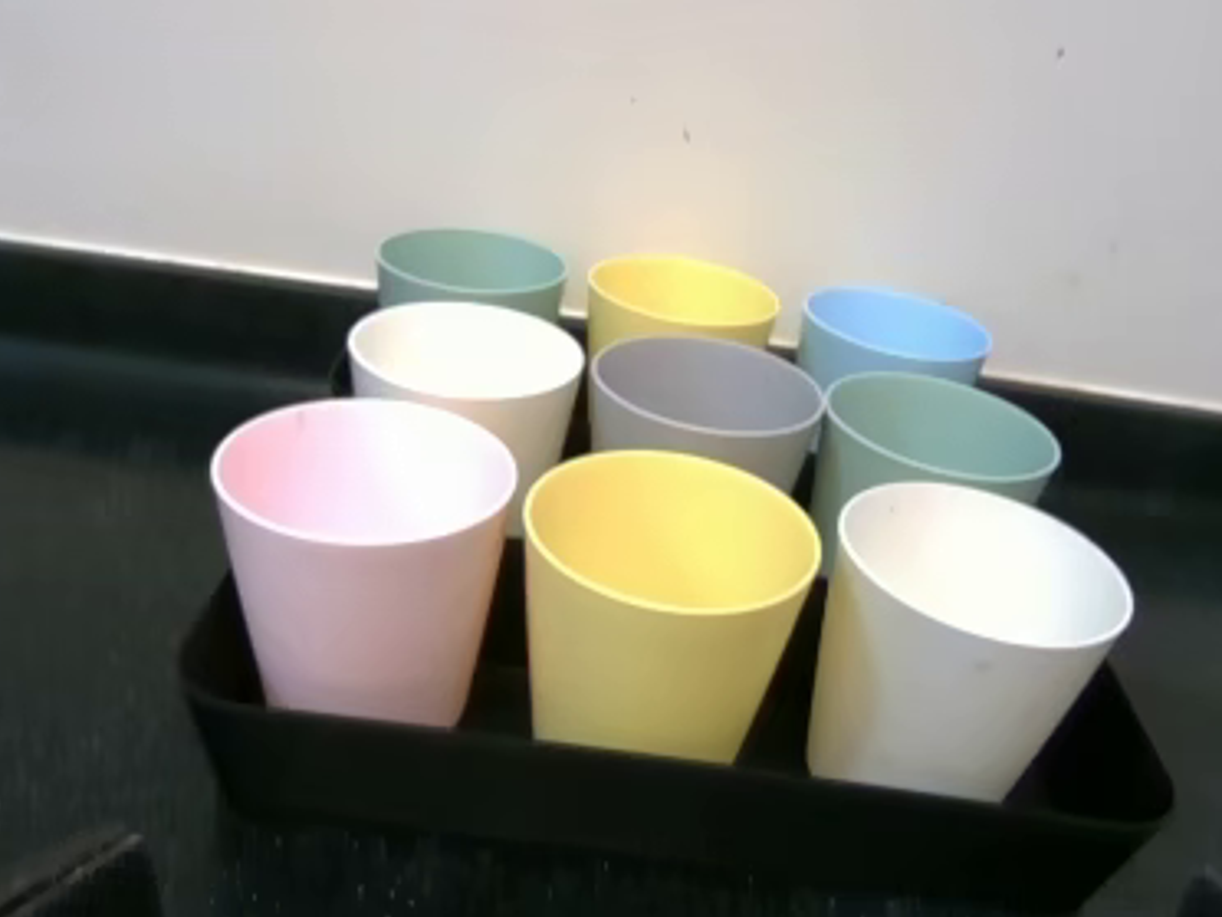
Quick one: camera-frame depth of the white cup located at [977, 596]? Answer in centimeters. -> The depth is 32.3 centimeters.
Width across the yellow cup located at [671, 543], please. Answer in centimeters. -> Something like 6.9 centimeters.
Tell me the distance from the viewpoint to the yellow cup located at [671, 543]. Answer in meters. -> Depth: 0.322 meters.
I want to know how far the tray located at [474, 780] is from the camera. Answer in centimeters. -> Roughly 27.9 centimeters.
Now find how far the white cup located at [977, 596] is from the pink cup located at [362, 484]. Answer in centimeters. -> roughly 18.8 centimeters
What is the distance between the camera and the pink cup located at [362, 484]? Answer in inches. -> 12.3 inches, roughly.
